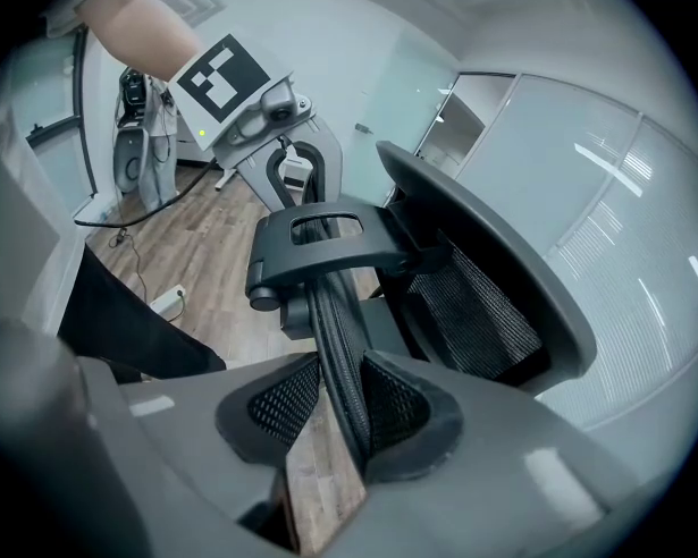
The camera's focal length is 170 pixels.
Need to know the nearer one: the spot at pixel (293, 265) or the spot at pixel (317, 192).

The spot at pixel (293, 265).

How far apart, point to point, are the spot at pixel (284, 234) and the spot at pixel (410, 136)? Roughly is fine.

306 cm.

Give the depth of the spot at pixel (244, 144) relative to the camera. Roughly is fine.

11 cm.

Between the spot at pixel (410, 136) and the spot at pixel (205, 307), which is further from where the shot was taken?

The spot at pixel (410, 136).

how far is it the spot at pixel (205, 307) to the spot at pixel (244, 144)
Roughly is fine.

122 cm.

